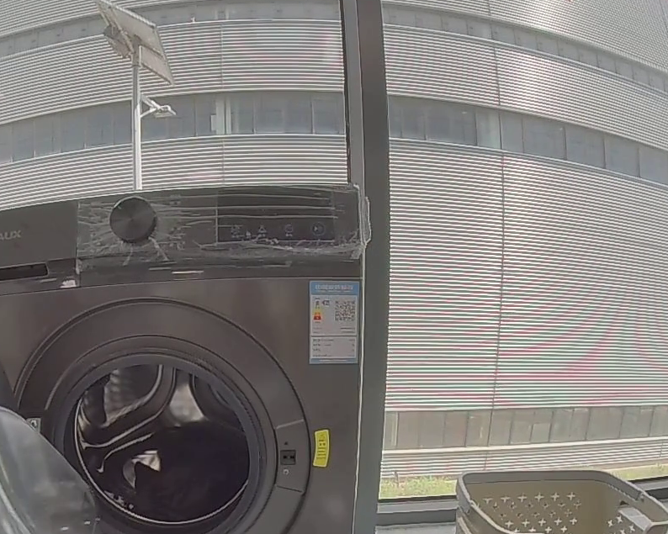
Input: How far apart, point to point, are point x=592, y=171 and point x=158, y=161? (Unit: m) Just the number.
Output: 1.31
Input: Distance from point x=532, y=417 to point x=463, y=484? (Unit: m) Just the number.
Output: 0.72
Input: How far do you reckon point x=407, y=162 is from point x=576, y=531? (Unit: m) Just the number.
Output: 1.01
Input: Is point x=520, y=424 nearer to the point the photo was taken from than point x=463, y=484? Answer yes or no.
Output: No.
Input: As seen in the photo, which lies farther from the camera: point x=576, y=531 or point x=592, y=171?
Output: point x=592, y=171
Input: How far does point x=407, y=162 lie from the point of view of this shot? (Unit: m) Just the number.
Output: 1.25
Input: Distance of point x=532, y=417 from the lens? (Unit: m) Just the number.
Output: 1.33
